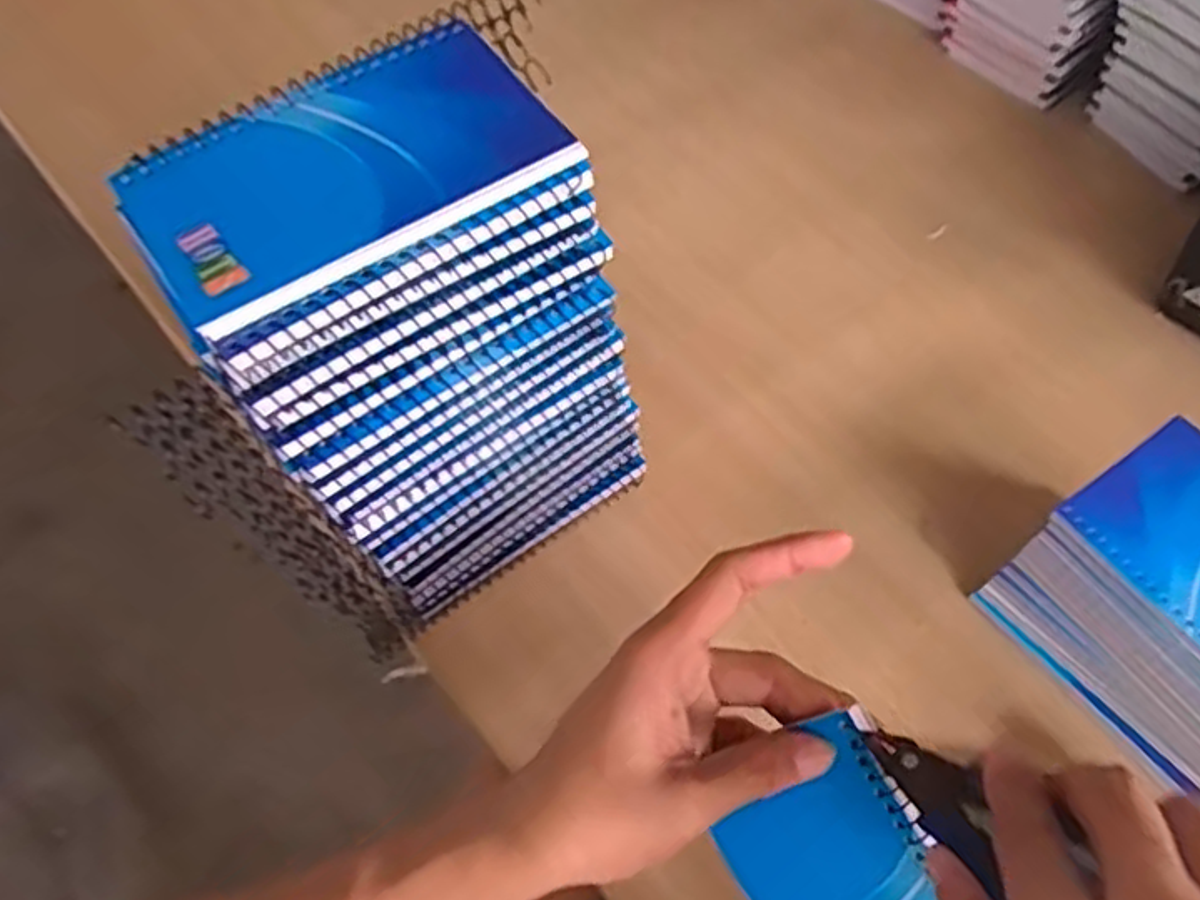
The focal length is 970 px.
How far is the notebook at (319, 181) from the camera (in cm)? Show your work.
Edges: (146, 265), (522, 80)
True size ≈ 14.0 cm
Size in the image = √((522 - 146)² + (265 - 80)²) = 419 px
Depth = focal length × true size / size in the image = 970 × 14.0 / 419 = 32.4 cm
